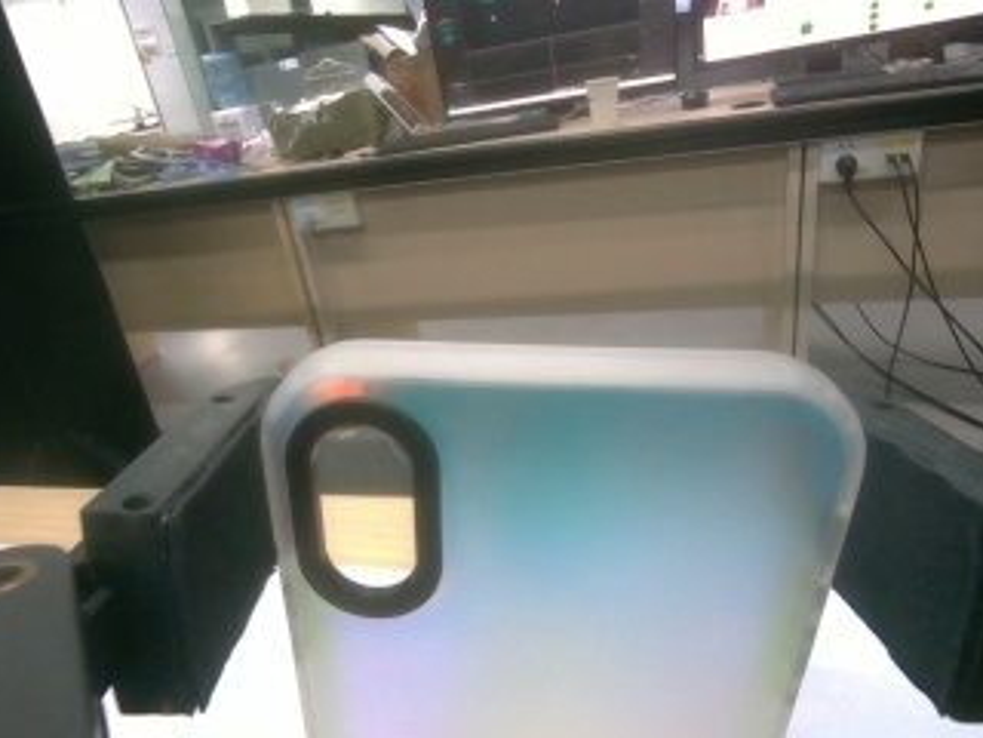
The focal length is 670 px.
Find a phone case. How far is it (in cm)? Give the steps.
Position in the image: (566, 555)
Edge pixels: (274, 539), (843, 539)
Apparent span = 843 − 274 = 569 px
Actual span ≈ 7.0 cm
Depth = focal length × actual span ÷ apparent span = 670 × 7.0 ÷ 569 = 8.2 cm
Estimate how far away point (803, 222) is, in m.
1.41
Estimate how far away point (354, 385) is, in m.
0.08
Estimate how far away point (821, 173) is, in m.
1.34
